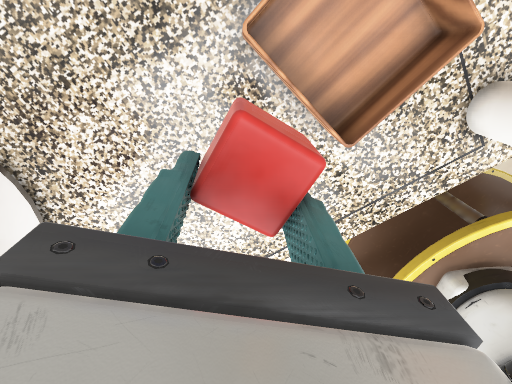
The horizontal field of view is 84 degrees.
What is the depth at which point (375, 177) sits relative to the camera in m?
0.431

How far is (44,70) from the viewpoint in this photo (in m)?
0.346

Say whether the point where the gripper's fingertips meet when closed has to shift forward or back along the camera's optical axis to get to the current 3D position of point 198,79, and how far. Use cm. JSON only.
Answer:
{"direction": "forward", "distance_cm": 17.4}

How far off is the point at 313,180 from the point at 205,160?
0.054 metres

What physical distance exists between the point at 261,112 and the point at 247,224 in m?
0.059

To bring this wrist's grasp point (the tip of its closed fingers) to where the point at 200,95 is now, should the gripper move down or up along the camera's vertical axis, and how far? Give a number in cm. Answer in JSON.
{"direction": "up", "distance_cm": 11.7}

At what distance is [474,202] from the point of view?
72.9cm

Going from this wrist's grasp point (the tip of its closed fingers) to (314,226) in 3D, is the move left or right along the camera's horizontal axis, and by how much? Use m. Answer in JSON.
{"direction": "right", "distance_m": 0.036}

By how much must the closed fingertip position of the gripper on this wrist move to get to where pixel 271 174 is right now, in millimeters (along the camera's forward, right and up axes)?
(-54, 18, 0)

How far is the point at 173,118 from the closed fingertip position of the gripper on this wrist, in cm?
23.5

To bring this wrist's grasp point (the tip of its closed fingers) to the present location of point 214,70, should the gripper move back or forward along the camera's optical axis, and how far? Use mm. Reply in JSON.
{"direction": "forward", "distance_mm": 170}

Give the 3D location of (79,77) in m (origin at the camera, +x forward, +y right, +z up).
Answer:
(0.351, -0.219, 0.142)

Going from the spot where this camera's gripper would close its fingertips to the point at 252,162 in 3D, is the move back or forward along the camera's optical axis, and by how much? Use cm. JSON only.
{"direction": "back", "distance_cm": 5.7}

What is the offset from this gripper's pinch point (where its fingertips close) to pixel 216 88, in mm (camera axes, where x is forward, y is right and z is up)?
(180, -40, 125)

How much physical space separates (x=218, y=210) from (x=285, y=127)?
0.056 m

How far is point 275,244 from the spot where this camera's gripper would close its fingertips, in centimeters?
30.9

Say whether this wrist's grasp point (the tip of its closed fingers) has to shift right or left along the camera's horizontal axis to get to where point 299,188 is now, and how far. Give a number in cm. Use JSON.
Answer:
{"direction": "right", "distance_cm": 3.1}

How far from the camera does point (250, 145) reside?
0.409ft

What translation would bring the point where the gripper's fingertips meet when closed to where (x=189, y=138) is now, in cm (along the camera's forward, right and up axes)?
(20.6, -8.1, 6.5)

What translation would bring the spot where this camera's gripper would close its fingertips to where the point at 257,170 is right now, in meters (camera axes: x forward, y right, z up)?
(-0.055, 0.011, 0.001)
